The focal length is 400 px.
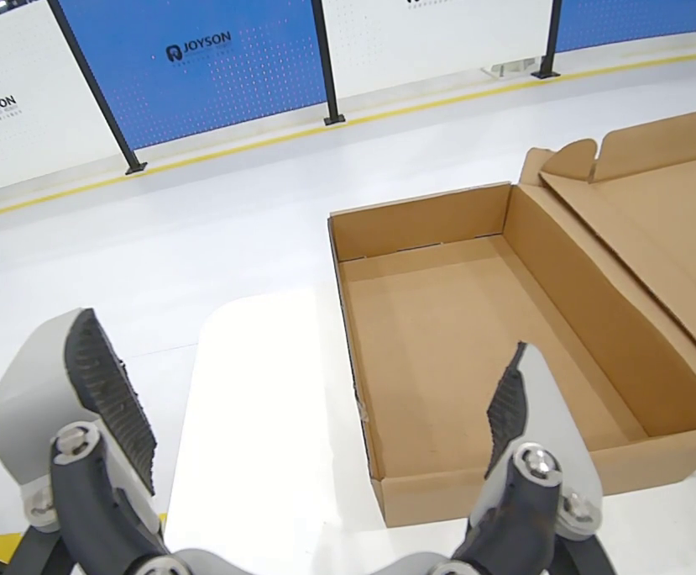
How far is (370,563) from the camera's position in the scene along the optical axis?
254 millimetres

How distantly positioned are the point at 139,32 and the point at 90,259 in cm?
131.5

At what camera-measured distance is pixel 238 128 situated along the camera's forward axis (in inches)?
102.81

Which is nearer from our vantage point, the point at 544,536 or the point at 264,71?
the point at 544,536

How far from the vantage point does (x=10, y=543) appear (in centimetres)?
93.6

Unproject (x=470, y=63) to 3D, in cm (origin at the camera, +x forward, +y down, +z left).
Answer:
(265.3, -138.5, -75.6)

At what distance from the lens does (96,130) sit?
2.41 m

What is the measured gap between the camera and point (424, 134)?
2.31m

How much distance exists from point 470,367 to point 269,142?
2.47 m

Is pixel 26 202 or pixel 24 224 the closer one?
pixel 24 224

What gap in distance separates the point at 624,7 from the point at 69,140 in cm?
353.0

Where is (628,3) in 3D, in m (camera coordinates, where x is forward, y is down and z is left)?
(2.570, -1.706, -1.689)

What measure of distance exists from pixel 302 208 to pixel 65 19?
5.619 ft

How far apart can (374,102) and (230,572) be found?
9.506 feet

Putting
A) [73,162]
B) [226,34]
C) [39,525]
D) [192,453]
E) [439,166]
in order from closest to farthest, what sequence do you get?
[39,525]
[192,453]
[439,166]
[226,34]
[73,162]

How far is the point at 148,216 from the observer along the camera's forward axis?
2.10 meters

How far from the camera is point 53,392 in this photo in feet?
0.26

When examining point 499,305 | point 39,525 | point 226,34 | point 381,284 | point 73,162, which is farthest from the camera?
point 73,162

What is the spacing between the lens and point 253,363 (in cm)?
39.6

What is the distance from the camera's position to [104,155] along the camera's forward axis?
2508 mm

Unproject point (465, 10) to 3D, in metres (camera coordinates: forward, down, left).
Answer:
(2.469, -1.600, -0.677)

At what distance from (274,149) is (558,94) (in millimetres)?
1676

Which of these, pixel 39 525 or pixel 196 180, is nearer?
pixel 39 525
